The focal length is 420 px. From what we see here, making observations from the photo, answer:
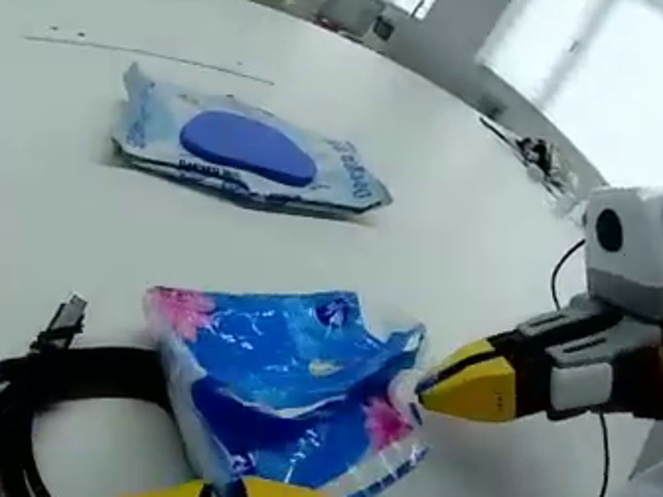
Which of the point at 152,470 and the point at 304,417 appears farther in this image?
the point at 304,417

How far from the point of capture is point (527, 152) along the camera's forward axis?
4.630ft

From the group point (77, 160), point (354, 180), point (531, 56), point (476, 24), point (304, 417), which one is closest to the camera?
point (304, 417)

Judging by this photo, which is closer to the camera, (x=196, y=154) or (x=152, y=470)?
(x=152, y=470)

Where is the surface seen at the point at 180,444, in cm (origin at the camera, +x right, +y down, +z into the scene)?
(-5.6, 7.6, 14.0)

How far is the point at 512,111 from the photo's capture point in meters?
2.367

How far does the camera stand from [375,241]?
328 millimetres

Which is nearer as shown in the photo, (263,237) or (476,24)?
(263,237)

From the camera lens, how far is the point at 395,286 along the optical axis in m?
0.298

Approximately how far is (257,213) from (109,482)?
191 millimetres

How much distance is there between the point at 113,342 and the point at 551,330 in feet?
0.739

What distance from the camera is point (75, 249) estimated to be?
17.4cm

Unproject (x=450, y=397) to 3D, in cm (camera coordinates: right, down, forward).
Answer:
(6.2, 7.0, 19.1)

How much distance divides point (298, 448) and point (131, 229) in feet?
0.463

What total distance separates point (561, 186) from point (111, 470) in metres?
1.681

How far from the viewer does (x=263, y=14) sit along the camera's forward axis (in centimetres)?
83.4

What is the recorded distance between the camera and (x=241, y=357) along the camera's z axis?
6.05 inches

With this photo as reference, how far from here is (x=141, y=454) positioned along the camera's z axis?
0.128 m

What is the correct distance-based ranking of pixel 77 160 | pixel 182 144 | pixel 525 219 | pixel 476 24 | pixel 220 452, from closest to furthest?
1. pixel 220 452
2. pixel 77 160
3. pixel 182 144
4. pixel 525 219
5. pixel 476 24

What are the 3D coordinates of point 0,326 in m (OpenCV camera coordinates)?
(-0.132, 0.029, 0.127)

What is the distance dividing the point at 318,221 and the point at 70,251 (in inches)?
6.91

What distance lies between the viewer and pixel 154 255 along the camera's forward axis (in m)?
0.199

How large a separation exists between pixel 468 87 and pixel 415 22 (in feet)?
2.636
